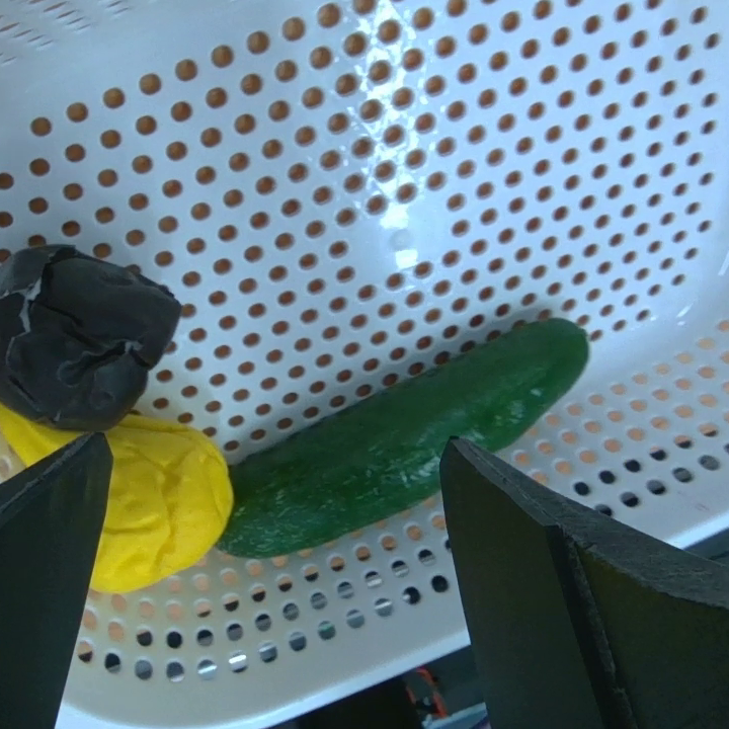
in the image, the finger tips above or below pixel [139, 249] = below
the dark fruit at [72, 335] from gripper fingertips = 2.8 inches
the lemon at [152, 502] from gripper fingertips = 3.0 inches
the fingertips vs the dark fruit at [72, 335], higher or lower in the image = lower
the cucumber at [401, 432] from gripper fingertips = 4.3 inches
